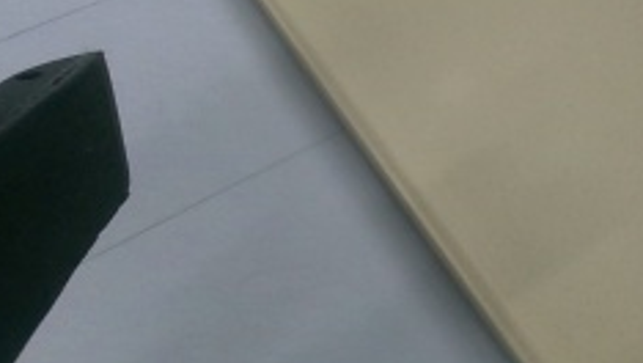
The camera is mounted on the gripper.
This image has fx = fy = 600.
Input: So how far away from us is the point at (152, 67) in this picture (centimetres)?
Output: 22.8
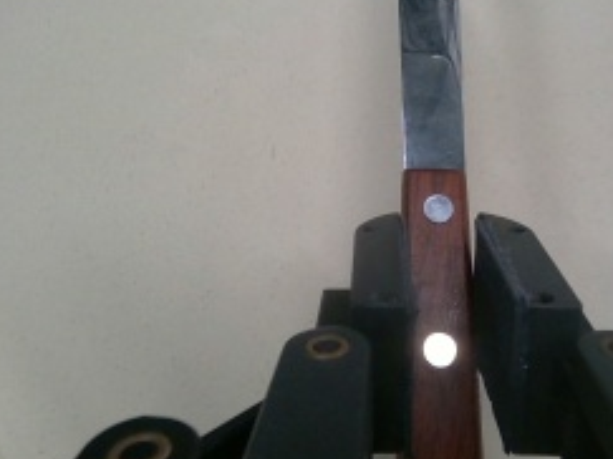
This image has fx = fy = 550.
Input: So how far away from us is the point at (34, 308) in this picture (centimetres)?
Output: 17.9
